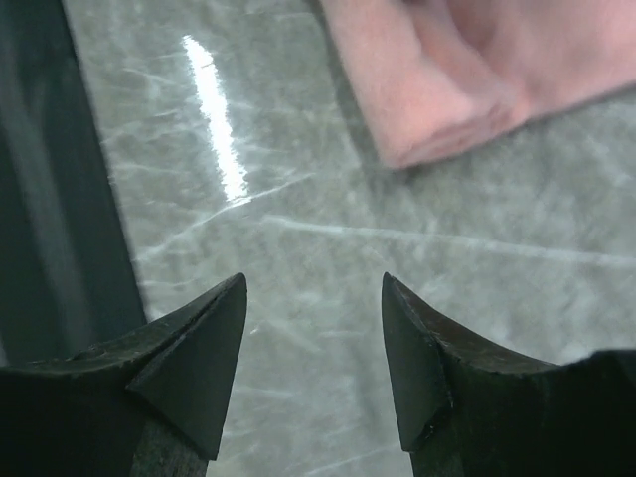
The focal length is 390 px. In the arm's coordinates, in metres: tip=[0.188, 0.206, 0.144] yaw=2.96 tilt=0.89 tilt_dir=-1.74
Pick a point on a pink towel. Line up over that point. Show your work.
Pink towel: pixel (447, 74)
Spot straight below the gripper: (325, 263)
Gap right in the picture: about 0.074 m
Gap up in the picture: about 0.114 m
Picture right, in the arm's axes = (cos(yaw), sin(yaw)) = (cos(2.96), sin(2.96)) = (-0.984, 0.181)
Picture up, in the arm's axes = (-sin(yaw), cos(yaw)) = (-0.181, -0.984)
Move = gap right * picture right + gap up * picture up = 0.074 * (-0.984, 0.181) + 0.114 * (-0.181, -0.984) = (-0.093, -0.099) m
Target = tip + move = (0.188, 0.206) + (-0.093, -0.099) = (0.095, 0.107) m
Distance to move = sqrt((-0.093)^2 + (-0.099)^2) = 0.136 m
Lined up before the move (within 0.02 m)? 0.136 >= 0.02, so no
